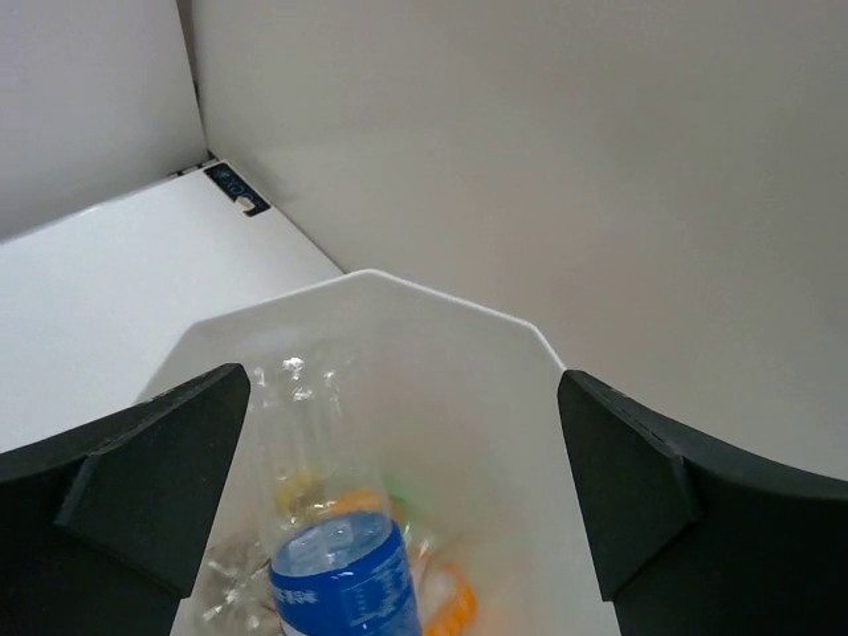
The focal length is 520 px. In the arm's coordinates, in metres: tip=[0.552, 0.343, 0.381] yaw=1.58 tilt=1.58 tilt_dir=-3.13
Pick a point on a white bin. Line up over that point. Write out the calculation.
White bin: pixel (460, 376)
Spot straight below the gripper: (345, 618)
Error right in the image: about 0.042 m
Error up in the image: about 0.073 m
Image right, in the arm's axes = (cos(yaw), sin(yaw)) = (cos(1.58), sin(1.58)) = (-0.009, 1.000)
Image up, in the arm's axes = (-sin(yaw), cos(yaw)) = (-1.000, -0.009)
Move = error right * image right + error up * image up = 0.042 * (-0.009, 1.000) + 0.073 * (-1.000, -0.009) = (-0.073, 0.041) m
Target = tip + move = (0.552, 0.343) + (-0.073, 0.041) = (0.479, 0.384) m
Length of the move = sqrt((-0.073)^2 + 0.041^2) = 0.084 m
Lined up already (within 0.02 m)? 0.084 >= 0.02, so no
